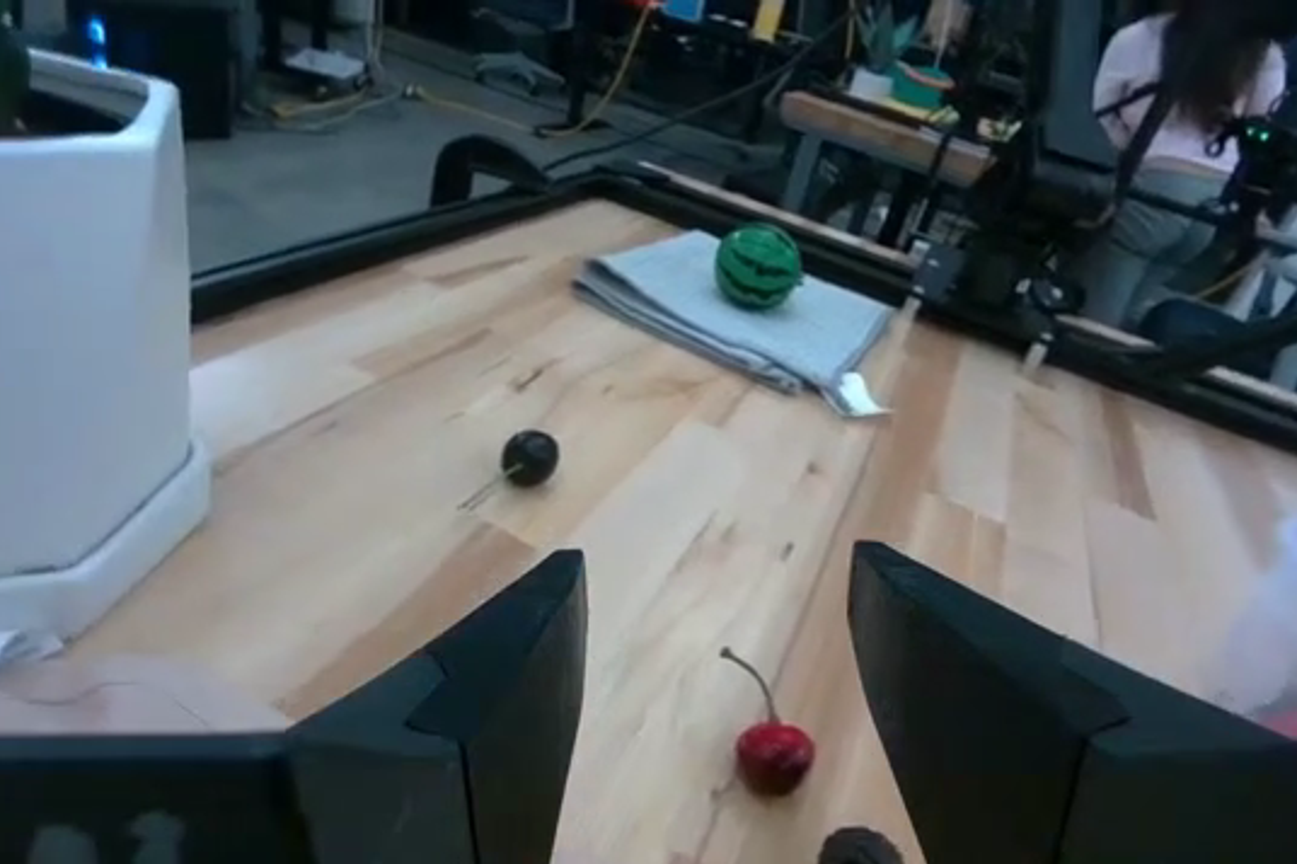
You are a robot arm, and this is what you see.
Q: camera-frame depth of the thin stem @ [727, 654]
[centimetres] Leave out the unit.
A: 28.3
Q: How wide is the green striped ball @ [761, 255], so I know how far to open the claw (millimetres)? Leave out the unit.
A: 58
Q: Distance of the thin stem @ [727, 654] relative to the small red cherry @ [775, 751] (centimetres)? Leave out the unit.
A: 4.9
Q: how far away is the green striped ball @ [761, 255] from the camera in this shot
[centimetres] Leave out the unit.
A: 53.9
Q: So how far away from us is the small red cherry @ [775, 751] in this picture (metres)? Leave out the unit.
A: 0.238
